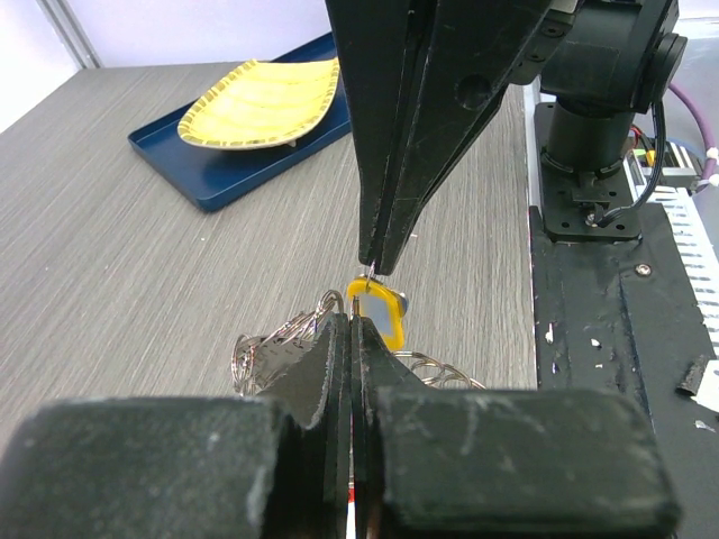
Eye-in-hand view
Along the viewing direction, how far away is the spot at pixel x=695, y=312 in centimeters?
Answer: 29.1 centimetres
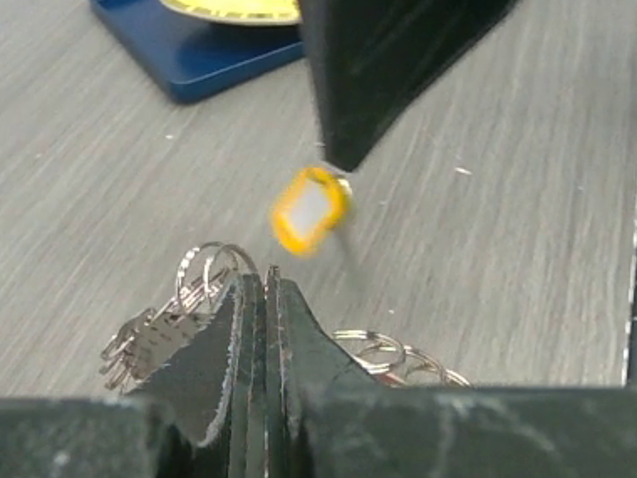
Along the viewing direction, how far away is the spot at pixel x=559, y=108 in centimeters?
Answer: 42.6 centimetres
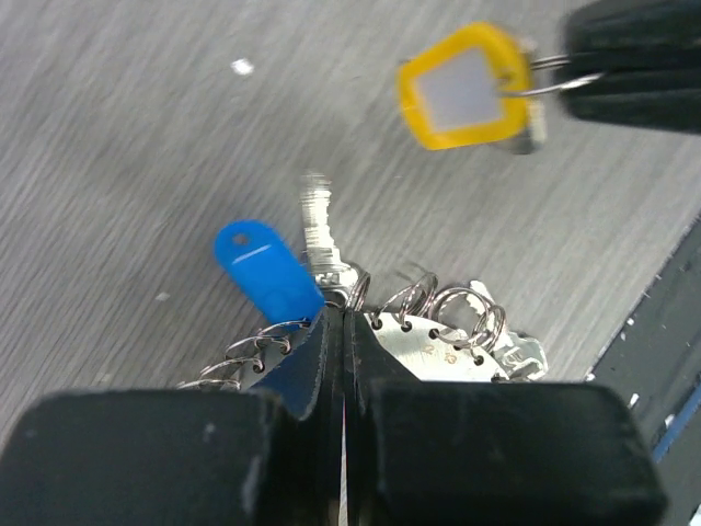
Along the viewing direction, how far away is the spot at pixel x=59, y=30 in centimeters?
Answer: 12.4 centimetres
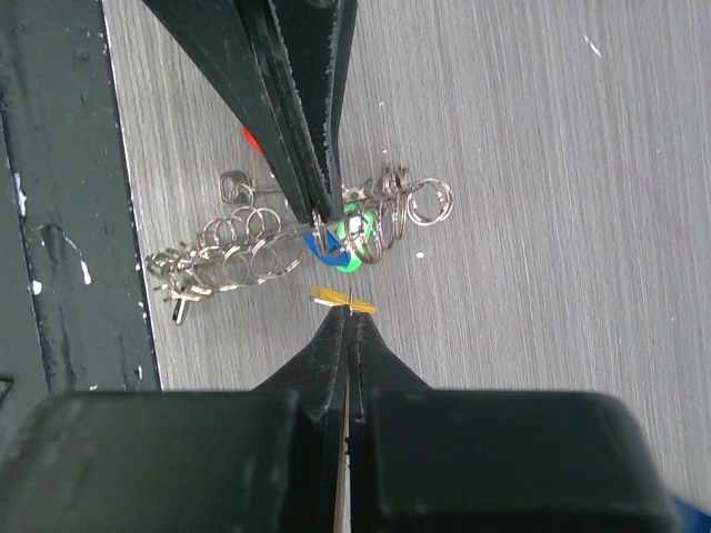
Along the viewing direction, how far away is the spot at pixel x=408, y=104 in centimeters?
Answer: 31.9 centimetres
